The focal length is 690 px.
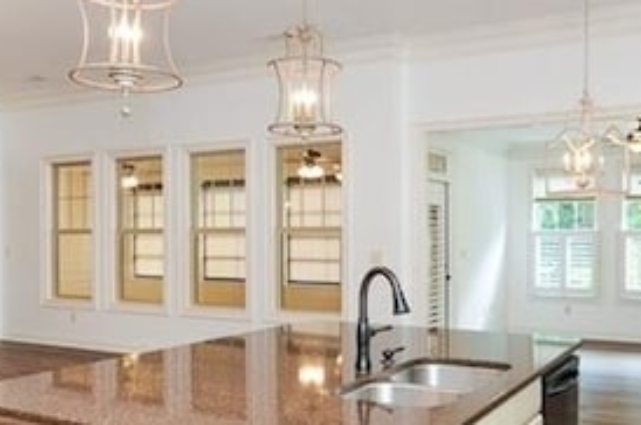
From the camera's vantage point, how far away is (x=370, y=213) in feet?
20.0

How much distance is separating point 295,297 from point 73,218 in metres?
3.34

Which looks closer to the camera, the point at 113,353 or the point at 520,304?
the point at 113,353

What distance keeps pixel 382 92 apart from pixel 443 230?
7.56 feet

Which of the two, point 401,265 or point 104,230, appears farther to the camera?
point 104,230

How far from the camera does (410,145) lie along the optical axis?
6.01 meters

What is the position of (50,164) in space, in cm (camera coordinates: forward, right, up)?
(849, -310, 53)

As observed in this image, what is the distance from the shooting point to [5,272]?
8.84 metres

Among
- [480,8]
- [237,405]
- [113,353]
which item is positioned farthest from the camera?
[113,353]

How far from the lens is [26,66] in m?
7.25

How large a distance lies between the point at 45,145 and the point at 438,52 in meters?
4.94

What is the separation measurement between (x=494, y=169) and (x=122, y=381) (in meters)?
7.67

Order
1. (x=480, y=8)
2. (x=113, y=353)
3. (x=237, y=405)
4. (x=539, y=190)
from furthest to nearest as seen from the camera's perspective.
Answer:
1. (x=539, y=190)
2. (x=113, y=353)
3. (x=480, y=8)
4. (x=237, y=405)

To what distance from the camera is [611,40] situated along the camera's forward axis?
5069mm

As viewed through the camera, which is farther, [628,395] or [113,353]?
[113,353]

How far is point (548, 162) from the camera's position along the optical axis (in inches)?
359

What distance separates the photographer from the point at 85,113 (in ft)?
26.8

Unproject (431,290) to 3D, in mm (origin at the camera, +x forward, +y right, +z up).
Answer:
(7260, 1220, -852)

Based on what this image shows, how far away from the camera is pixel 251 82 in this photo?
22.7ft

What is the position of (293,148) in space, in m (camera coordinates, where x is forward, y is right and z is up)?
(6.92, -0.23, 0.62)

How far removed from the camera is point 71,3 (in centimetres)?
539

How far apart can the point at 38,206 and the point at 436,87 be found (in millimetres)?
5086

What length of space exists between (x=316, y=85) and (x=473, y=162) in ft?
18.9
